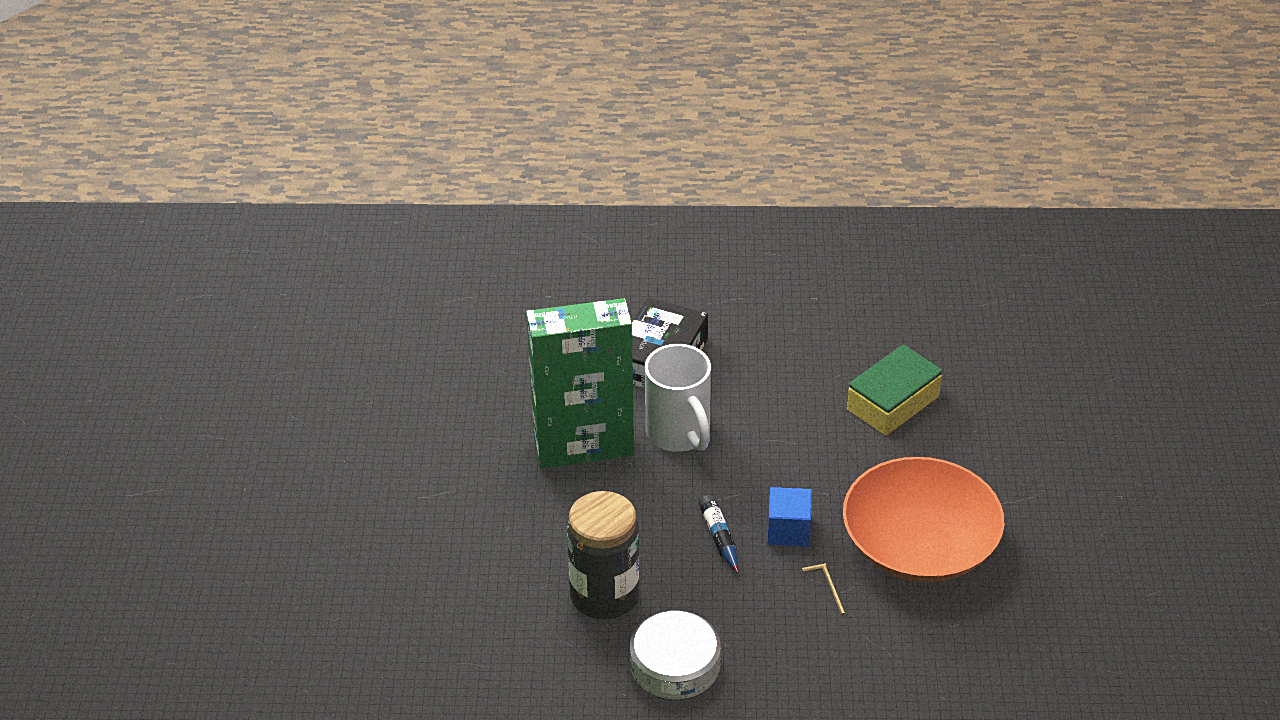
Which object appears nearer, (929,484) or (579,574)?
(579,574)

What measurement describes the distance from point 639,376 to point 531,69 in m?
2.00

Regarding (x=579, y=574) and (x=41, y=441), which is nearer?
(x=579, y=574)

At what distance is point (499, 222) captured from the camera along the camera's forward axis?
8.275ft

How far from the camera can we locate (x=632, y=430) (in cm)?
222.1

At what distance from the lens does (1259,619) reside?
6.833 ft

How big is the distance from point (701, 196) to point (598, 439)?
5.743 ft

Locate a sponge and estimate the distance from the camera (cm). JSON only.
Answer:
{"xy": [894, 389], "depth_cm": 225.8}

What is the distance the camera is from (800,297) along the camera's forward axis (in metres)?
2.42

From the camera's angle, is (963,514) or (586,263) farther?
(586,263)

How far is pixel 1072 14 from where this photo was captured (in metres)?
4.33

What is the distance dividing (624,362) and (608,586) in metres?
0.24

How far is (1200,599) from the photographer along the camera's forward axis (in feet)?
6.89

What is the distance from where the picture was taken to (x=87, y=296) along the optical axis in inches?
95.88

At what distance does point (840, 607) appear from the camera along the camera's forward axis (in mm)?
2094

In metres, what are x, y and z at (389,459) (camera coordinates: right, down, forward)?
(-0.260, 0.103, 2.248)

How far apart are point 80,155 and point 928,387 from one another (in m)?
2.24

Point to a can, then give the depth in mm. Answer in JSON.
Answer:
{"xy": [675, 655], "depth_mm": 2013}

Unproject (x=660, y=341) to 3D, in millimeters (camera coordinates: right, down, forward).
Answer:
(22, -20, 2315)
